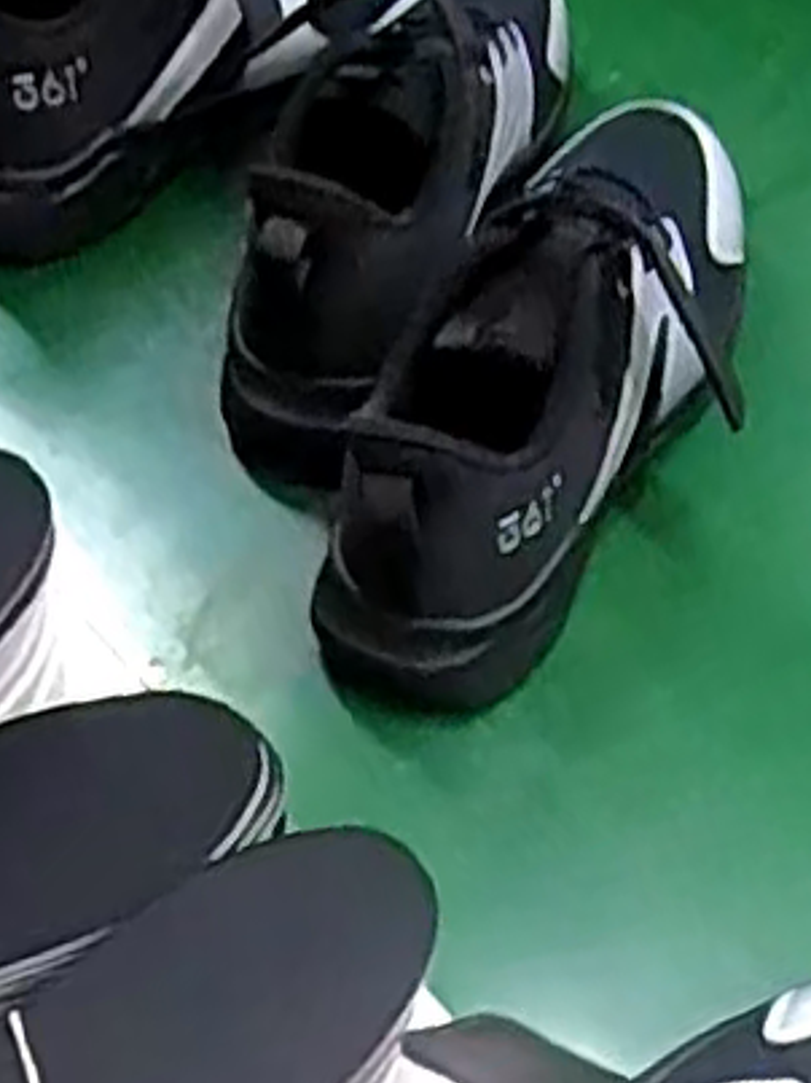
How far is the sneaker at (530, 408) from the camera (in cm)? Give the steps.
Edge pixels: (737, 173), (326, 662)
True size across the line of sight ≈ 23.4 cm
Apparent size = √((737 - 326)² + (662 - 173)²) = 639 px
Focal length ≈ 1570 px
Depth = focal length · true size / apparent size = 1570 · 23.4 / 639 = 57.5 cm
